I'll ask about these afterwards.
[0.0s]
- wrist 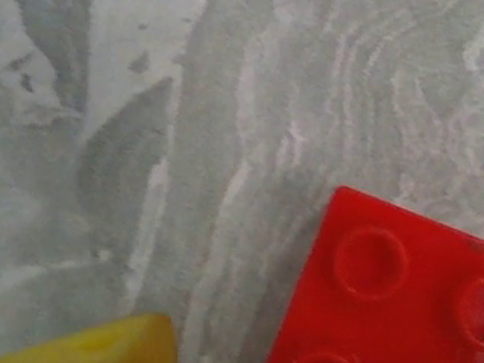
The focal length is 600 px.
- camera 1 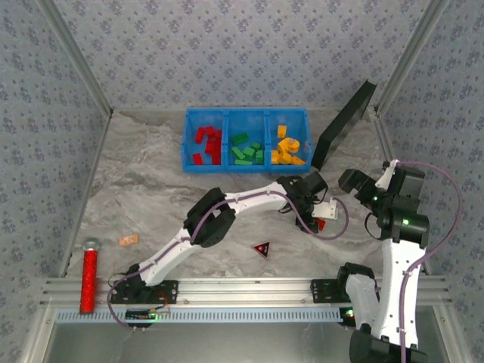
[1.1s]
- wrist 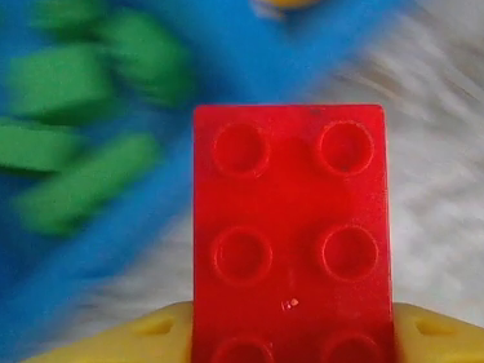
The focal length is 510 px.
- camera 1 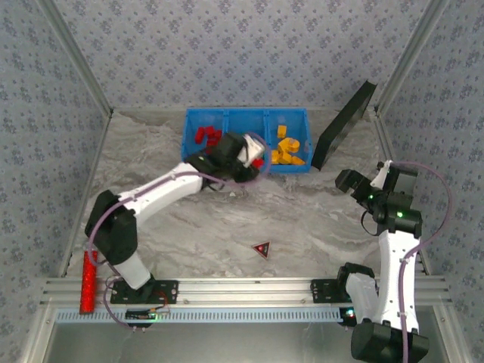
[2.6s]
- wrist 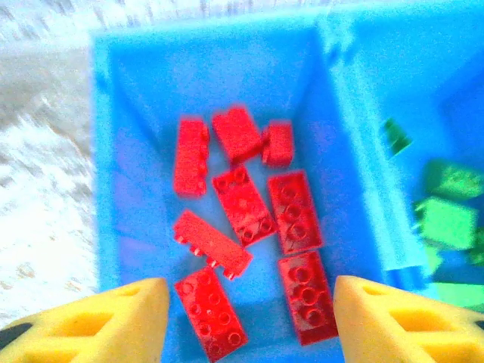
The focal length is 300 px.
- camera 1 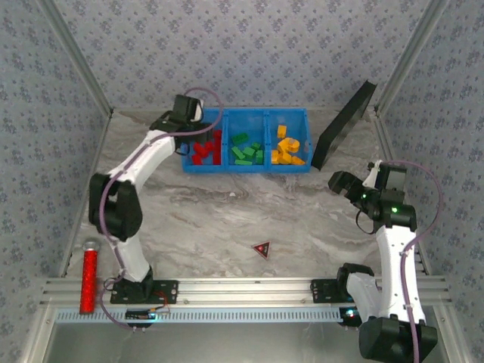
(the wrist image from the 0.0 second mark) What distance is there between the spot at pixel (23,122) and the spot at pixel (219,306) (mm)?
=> 46
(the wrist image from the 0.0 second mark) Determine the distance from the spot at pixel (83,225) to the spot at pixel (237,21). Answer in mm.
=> 43
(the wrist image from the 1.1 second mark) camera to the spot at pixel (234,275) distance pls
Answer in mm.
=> 82
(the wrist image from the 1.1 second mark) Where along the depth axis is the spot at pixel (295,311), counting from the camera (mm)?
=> 81
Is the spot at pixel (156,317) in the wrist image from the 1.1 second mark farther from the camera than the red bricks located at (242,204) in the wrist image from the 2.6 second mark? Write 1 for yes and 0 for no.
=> 0
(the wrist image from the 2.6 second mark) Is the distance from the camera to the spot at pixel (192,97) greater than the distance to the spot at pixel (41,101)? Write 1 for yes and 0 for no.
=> 0
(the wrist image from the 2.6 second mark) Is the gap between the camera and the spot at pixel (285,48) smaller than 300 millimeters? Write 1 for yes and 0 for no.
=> 1
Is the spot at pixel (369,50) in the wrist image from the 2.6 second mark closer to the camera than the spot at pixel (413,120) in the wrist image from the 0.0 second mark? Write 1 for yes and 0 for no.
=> 0
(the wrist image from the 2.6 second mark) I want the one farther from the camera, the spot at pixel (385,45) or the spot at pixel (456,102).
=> spot at pixel (456,102)
